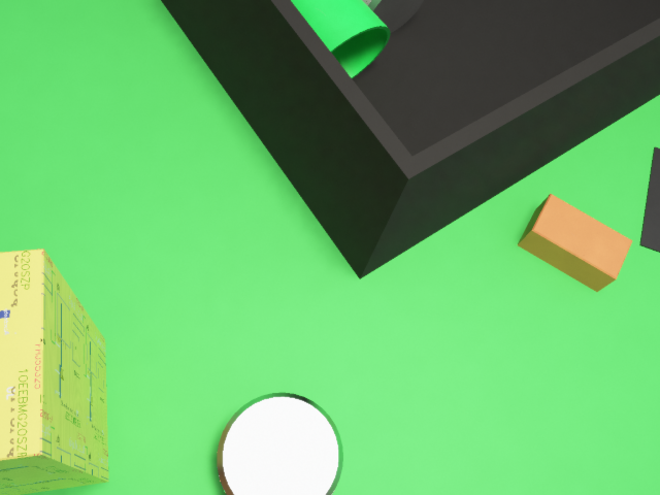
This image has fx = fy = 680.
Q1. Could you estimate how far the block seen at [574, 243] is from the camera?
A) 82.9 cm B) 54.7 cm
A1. B) 54.7 cm

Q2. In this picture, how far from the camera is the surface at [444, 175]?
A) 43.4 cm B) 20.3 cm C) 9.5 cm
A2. A) 43.4 cm

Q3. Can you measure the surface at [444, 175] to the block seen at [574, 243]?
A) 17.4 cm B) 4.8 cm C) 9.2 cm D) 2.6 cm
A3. A) 17.4 cm

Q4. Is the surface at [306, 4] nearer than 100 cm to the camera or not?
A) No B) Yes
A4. B) Yes

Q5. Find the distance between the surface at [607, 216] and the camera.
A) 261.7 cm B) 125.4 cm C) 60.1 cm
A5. C) 60.1 cm

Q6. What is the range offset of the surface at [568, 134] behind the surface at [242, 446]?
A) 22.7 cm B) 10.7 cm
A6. B) 10.7 cm

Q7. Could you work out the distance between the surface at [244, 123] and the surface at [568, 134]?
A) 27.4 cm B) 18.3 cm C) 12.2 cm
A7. A) 27.4 cm

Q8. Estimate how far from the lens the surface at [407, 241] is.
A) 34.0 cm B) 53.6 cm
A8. B) 53.6 cm

